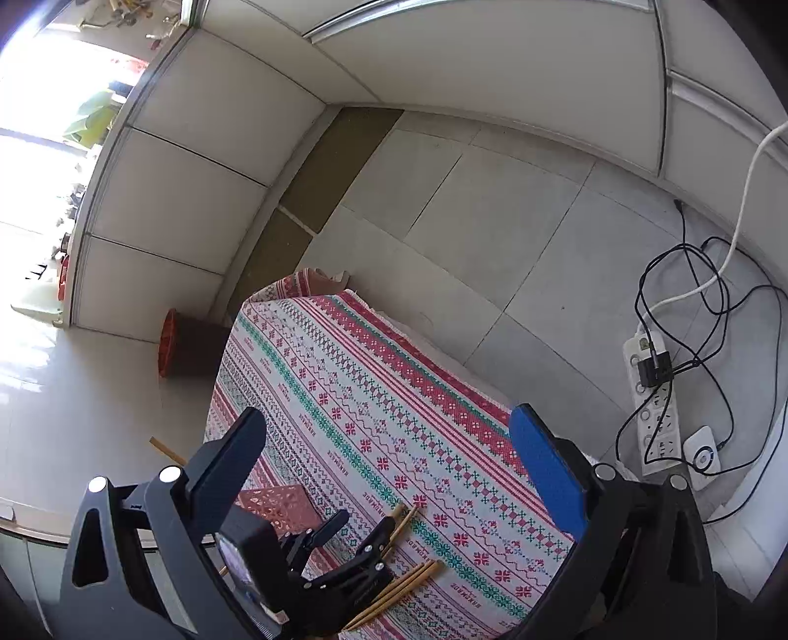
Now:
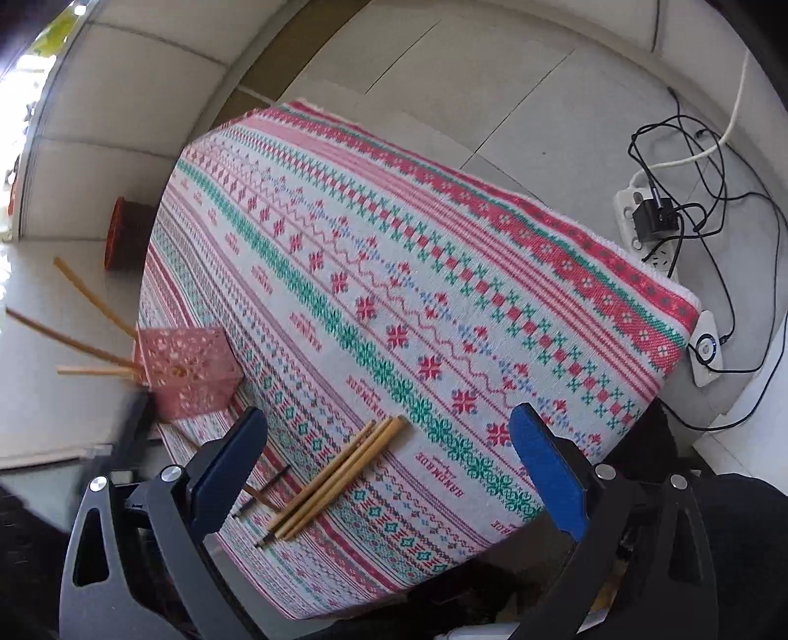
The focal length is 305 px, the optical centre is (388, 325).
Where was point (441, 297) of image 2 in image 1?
[469, 502]
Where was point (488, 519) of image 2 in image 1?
[497, 620]
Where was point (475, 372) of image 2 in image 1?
[488, 544]
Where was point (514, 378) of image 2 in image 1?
[511, 548]
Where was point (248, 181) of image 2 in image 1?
[316, 375]
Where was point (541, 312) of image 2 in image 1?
[529, 514]
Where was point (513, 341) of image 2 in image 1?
[512, 529]
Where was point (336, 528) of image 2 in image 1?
[392, 623]
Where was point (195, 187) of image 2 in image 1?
[261, 352]
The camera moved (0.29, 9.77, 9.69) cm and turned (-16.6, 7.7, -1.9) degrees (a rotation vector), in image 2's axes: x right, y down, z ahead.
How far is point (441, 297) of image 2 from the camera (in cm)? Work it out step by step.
Same point in image 1: (469, 502)
Lens distortion: too large to triangulate
Depth by eye ≈ 16.6 cm
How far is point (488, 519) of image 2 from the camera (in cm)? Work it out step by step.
Same point in image 1: (497, 620)
Lens distortion: too large to triangulate
Depth by eye ≈ 15.5 cm
